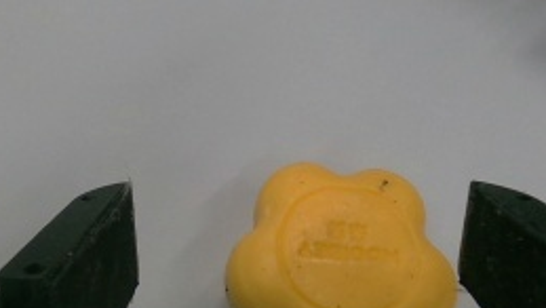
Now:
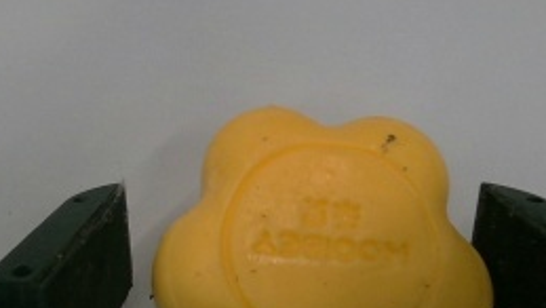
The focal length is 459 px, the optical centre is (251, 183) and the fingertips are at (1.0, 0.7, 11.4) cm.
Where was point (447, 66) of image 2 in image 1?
[425, 133]
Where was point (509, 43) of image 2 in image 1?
[470, 116]
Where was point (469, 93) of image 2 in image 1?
[441, 153]
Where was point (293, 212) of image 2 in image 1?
[322, 230]
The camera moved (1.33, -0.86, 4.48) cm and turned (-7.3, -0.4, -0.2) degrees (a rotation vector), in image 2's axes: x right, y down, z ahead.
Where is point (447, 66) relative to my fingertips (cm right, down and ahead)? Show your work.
In image 1: (425, 133)
Lens distortion: small
With the camera's turn undone = (425, 133) rotated by (7.3, 0.4, 0.2) degrees = (433, 73)
Disparity in x = 433 - 447 = -14 px
Pixels from centre = 433 - 251 = 182 px
Depth = (focal length × move right - pixels from centre × move ahead) / disparity = (459 × 1.33 - 182 × 4.48) / (-14) = (610.47 - 815.36) / (-14) = -204.89 / (-14) = 14.6 cm
Right of the camera = (x - centre x) × depth / focal length = (447 - 251) × 14.6 / 459 = 6.2 cm
Down from the camera = (y - centre y) × depth / focal length = (66 - 183) × 14.6 / 459 = -3.7 cm
From the fingertips = (right, down, depth) - fingertips = (6.2, -3.7, 14.6) - (1.0, 0.7, 11.4) = (5.2, -4.4, 3.2) cm
If I closed now, would that point be between the fingertips? no
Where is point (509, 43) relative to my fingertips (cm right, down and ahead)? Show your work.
In image 1: (470, 116)
Lens distortion: small
With the camera's turn undone = (470, 116) rotated by (7.3, 0.4, 0.2) degrees = (480, 55)
Disparity in x = 480 - 509 = -29 px
Pixels from centre = 480 - 251 = 229 px
Depth = (focal length × move right - pixels from centre × move ahead) / disparity = (459 × 1.33 - 229 × 4.48) / (-29) = (610.47 - 1025.92) / (-29) = -415.45 / (-29) = 14.3 cm
Right of the camera = (x - centre x) × depth / focal length = (509 - 251) × 14.3 / 459 = 8.0 cm
Down from the camera = (y - centre y) × depth / focal length = (43 - 183) × 14.3 / 459 = -4.4 cm
From the fingertips = (right, down, depth) - fingertips = (8.0, -4.4, 14.3) - (1.0, 0.7, 11.4) = (7.0, -5.1, 2.9) cm
If I closed now, would that point be between the fingertips? no
